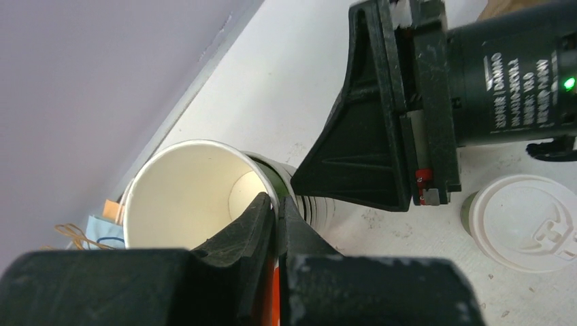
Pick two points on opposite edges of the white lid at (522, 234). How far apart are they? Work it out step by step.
Real size ≈ 8.5 cm
Edges: (522, 174), (522, 270)
Size in pixels = 270 − 174 = 96 px
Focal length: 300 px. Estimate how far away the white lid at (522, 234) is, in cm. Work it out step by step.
Depth = focal length × real size ÷ size in pixels = 300 × 8.5 ÷ 96 = 26.6 cm
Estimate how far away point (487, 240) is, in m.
0.266
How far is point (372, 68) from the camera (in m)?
0.133
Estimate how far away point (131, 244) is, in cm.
15.6
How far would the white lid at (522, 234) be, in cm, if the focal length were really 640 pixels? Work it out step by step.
Depth = focal length × real size ÷ size in pixels = 640 × 8.5 ÷ 96 = 56.7 cm
